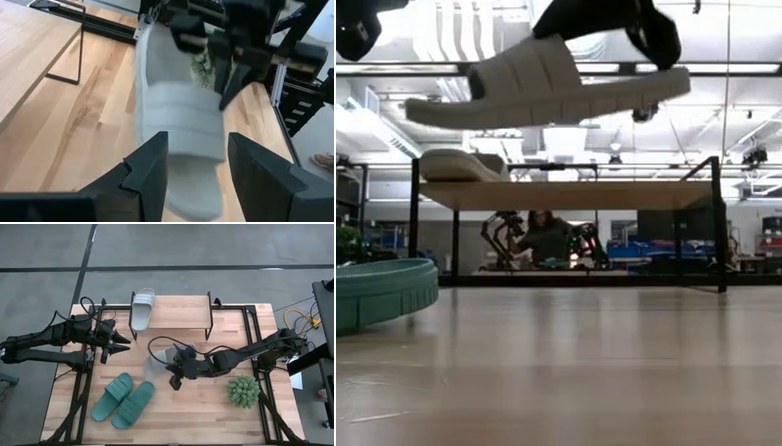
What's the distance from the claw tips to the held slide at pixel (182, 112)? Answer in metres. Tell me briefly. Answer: I estimate 0.15 meters.
